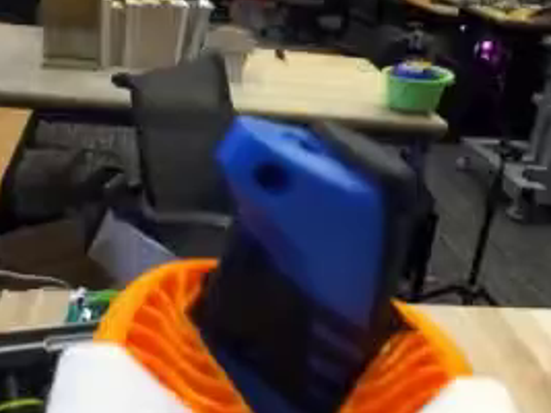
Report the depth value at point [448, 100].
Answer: 5.06m
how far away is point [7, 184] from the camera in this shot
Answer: 1.50m
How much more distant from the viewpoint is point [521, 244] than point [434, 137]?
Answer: 1.16m
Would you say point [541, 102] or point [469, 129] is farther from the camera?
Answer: Point [469, 129]
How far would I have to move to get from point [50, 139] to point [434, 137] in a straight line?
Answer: 1.88m
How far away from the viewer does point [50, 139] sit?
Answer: 3.52m
